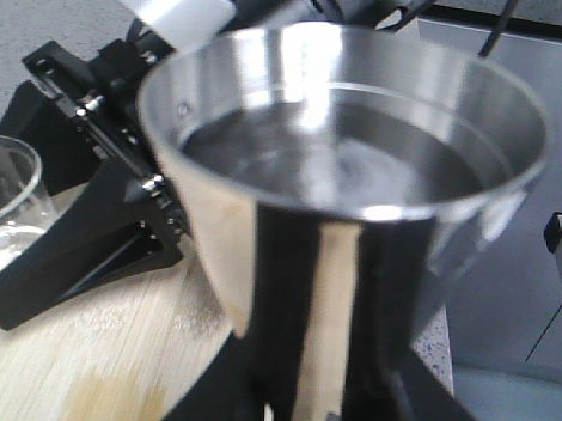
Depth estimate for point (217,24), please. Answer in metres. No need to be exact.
Approximately 0.20 m

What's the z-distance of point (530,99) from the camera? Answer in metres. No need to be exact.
Approximately 0.09 m

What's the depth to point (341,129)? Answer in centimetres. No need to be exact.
Approximately 11 cm

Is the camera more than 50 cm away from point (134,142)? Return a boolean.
False

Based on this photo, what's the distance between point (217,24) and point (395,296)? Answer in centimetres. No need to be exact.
Approximately 16 cm

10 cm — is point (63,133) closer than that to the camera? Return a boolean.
False

